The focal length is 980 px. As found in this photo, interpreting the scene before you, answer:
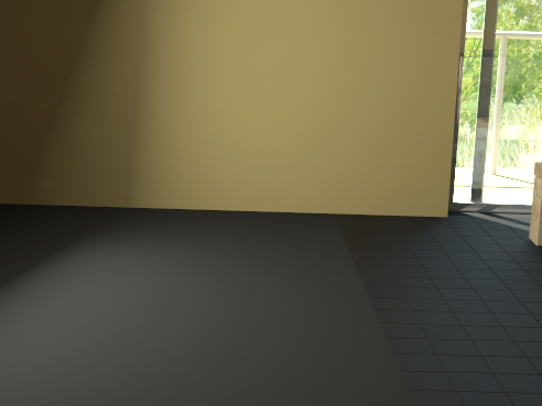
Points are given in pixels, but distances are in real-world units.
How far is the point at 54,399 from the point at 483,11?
350 centimetres

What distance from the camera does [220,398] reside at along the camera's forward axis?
2946 millimetres

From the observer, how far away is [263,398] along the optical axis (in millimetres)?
2960

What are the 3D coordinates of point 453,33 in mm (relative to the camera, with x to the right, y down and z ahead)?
(980, -913, 5250)

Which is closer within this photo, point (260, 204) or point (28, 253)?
point (28, 253)

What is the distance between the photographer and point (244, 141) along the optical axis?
5.34 metres

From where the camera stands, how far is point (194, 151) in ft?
17.5

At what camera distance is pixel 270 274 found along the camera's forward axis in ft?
13.9

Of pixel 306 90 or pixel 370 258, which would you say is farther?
pixel 306 90

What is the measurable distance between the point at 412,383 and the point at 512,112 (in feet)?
9.16

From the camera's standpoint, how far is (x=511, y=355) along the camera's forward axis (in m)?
3.40

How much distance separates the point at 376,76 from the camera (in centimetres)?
528

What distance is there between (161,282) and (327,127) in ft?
5.43

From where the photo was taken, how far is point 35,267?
4198mm

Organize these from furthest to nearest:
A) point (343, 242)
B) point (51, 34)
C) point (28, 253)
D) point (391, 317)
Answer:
point (51, 34) > point (343, 242) > point (28, 253) > point (391, 317)

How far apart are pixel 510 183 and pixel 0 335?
128 inches

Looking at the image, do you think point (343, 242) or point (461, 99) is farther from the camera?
point (461, 99)

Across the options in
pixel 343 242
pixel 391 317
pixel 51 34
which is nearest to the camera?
pixel 391 317

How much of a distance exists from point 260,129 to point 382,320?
6.22ft

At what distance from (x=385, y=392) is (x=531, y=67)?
2986mm

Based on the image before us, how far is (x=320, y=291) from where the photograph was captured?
13.2ft

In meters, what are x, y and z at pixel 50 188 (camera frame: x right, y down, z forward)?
(-1.22, -0.08, 5.36)

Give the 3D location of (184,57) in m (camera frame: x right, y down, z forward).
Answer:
(-0.47, -0.78, 5.23)
